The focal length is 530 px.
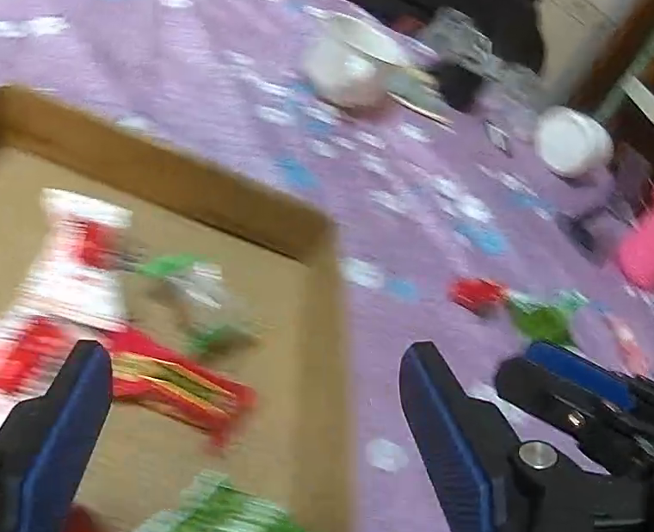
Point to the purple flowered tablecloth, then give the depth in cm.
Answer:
(176,41), 40.5 cm

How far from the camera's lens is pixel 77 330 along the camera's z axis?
0.638 feet

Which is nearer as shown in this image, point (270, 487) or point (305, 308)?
point (270, 487)

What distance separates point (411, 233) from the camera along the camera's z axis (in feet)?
1.303

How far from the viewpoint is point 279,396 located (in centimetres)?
24.5

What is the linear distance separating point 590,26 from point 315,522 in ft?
6.945

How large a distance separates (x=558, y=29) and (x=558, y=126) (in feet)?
4.705

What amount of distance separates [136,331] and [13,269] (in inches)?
2.57

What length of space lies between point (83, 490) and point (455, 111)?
1.964 feet

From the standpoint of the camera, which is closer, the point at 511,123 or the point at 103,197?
the point at 103,197

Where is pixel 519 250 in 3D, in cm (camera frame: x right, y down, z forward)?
(17.8, -1.1, 46.8)

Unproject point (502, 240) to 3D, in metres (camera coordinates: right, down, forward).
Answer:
(0.158, -0.020, 0.460)

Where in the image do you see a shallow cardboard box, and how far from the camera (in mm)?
(331,317), 259 mm

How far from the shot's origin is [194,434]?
0.209 metres

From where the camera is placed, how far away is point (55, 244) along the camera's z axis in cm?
20.6

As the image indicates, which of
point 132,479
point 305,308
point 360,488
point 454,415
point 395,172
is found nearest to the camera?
point 454,415

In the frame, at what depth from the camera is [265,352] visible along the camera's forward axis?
0.258 meters

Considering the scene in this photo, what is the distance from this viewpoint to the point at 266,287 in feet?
0.938

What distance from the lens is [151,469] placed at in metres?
0.189
